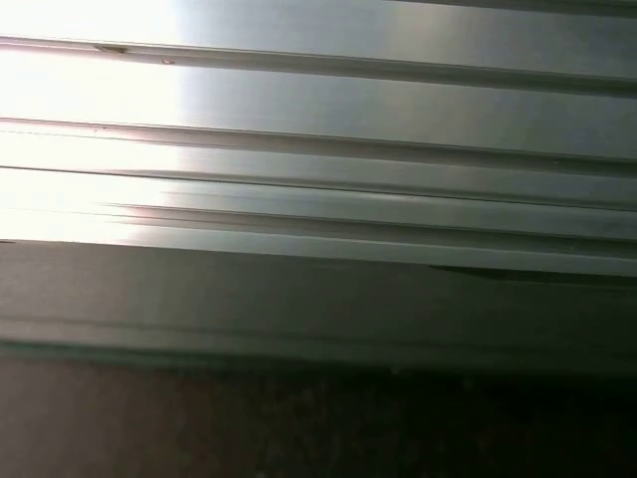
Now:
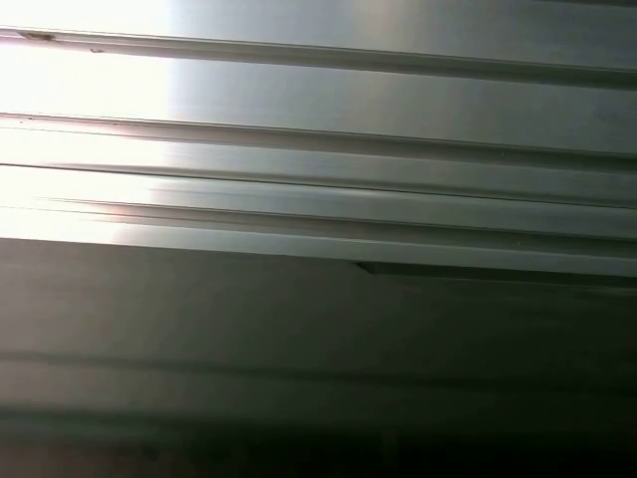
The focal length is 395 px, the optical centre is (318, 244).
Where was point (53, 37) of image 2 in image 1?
[126, 49]
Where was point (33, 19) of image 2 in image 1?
[111, 34]
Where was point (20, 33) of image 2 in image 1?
[95, 46]
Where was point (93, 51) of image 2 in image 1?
[164, 62]
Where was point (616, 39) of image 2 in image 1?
out of view
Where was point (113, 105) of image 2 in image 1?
[186, 114]
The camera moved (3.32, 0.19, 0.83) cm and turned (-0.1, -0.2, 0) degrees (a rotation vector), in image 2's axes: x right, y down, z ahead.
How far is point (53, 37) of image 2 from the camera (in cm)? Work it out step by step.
Same point in image 1: (126, 49)
Lens distortion: small
Without the rotation = (126, 49) rotated by (0.1, 0.2, 0) degrees = (128, 48)
Shift in x = 128 - 53 = 75 px
Pixels from centre = 128 - 318 = -190 px
Depth = (focal length · move right - pixels from centre · move ahead) / shift = (395 · 3.32 - (-190) · 0.83) / 75 = (1311.4 - (-157.7)) / 75 = 1469.1 / 75 = 19.6 cm
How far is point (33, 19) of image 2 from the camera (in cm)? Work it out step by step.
Same point in image 1: (111, 34)
Lens distortion: small
Without the rotation = (111, 34) rotated by (0.1, 0.2, 0) degrees = (113, 33)
Shift in x = 113 - 33 = 80 px
Pixels from centre = 113 - 318 = -205 px
Depth = (focal length · move right - pixels from centre · move ahead) / shift = (395 · 3.32 - (-205) · 0.83) / 80 = (1311.4 - (-170.15)) / 80 = 1481.55 / 80 = 18.5 cm
